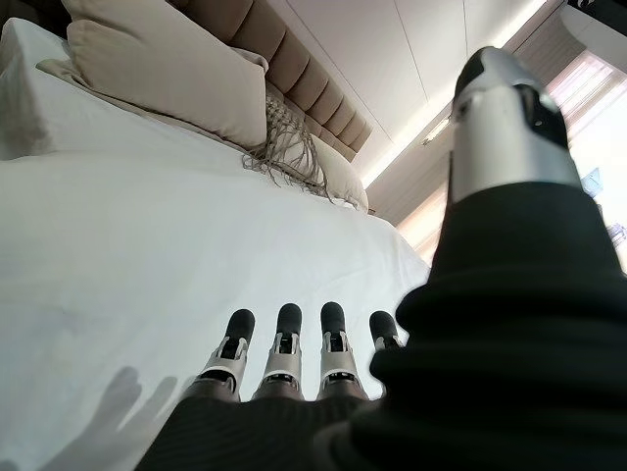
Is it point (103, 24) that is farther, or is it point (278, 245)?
point (103, 24)

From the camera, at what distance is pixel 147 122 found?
0.714 meters

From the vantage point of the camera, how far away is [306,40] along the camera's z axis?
56.59 inches

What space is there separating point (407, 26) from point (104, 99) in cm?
178.1

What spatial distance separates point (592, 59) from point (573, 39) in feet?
0.800

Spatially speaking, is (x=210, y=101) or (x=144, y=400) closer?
(x=144, y=400)

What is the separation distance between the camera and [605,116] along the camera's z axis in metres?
2.466

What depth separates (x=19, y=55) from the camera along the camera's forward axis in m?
0.615

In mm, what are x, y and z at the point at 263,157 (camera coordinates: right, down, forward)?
(-161, -295, 1080)

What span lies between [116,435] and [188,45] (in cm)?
92.3

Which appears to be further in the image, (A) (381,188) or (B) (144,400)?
(A) (381,188)

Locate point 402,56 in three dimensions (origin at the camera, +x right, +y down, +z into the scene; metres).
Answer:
(0.604, -1.171, 1.932)

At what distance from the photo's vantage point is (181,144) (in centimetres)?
74.7

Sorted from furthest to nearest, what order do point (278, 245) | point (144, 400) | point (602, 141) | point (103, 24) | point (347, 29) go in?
point (602, 141) > point (347, 29) > point (103, 24) > point (278, 245) > point (144, 400)

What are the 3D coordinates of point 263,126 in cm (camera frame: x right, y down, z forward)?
(-15.9, -40.5, 107.2)

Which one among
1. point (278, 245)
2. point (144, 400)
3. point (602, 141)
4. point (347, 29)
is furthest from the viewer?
point (602, 141)

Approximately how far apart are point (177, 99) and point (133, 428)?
780 mm

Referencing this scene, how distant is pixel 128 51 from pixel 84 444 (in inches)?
30.93

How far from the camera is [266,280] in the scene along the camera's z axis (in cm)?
41.0

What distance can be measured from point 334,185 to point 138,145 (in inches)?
39.58

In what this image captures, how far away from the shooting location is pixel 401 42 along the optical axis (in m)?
1.840

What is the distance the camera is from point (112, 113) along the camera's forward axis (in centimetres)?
63.4

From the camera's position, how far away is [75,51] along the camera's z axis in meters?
0.668
